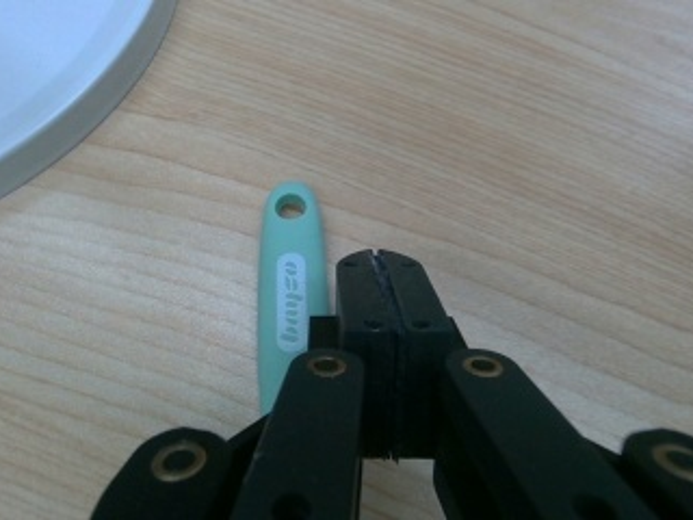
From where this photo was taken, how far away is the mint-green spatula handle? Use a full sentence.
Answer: From where the picture was taken, the mint-green spatula handle is about 11.4 cm away.
